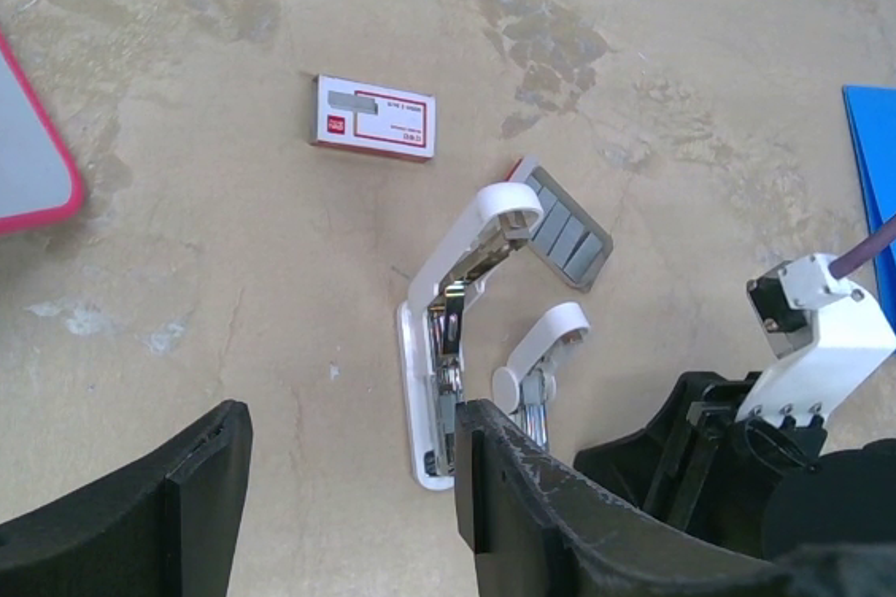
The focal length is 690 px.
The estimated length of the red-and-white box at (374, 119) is 7 centimetres.
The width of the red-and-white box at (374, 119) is 4 centimetres.
